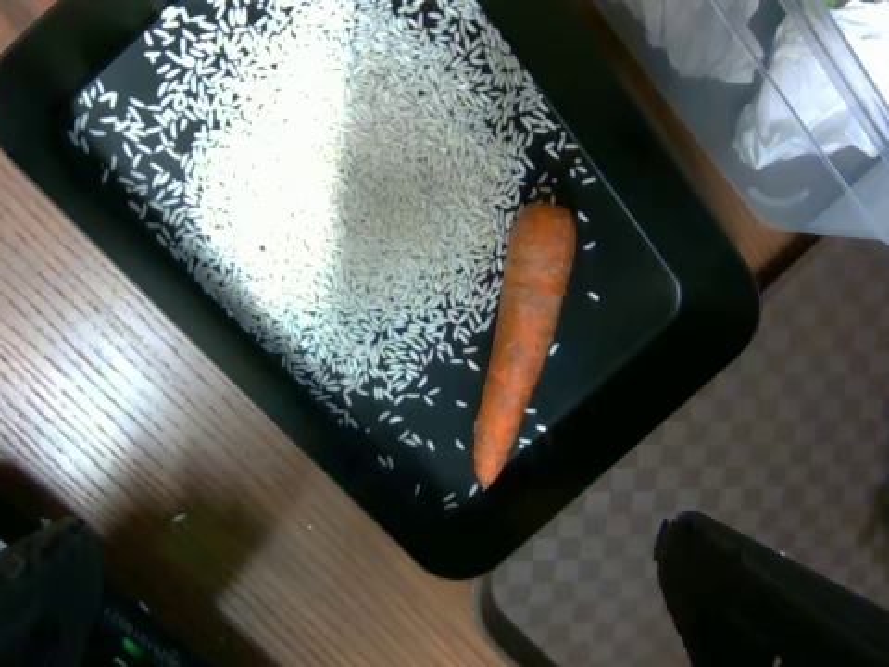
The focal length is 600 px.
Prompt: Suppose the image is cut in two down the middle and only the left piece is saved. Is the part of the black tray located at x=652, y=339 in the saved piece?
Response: No

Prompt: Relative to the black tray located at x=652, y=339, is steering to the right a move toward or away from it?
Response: Toward

